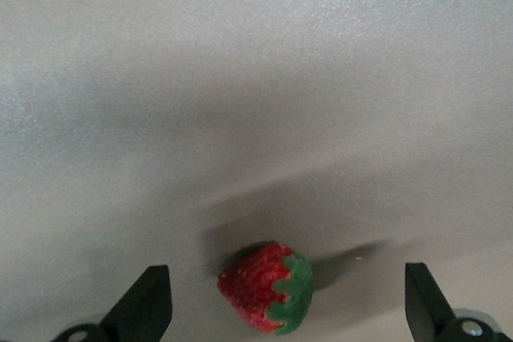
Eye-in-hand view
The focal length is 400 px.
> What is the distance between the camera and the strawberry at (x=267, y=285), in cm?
The camera is 14.6 cm from the strawberry at (x=267, y=285).
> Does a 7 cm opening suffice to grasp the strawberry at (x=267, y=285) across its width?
Yep.
